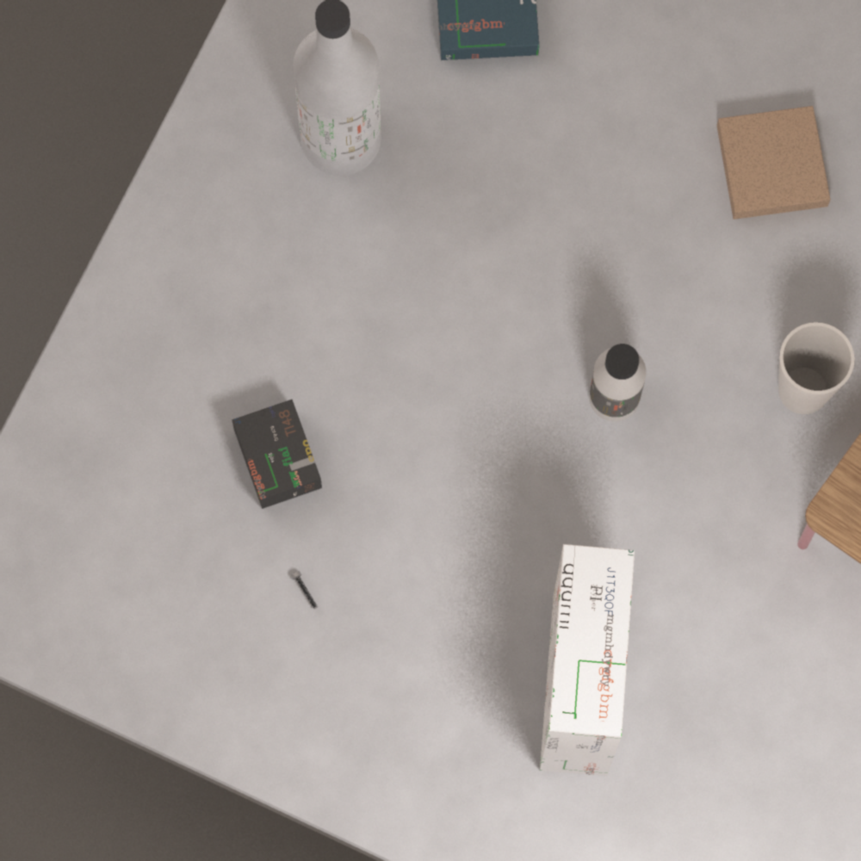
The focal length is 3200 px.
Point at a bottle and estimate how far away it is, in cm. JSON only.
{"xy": [617, 382], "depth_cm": 285.7}
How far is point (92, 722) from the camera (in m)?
2.884
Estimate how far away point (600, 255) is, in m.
2.997
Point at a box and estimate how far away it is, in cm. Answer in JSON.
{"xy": [587, 659], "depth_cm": 268.1}
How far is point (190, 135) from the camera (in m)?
3.026
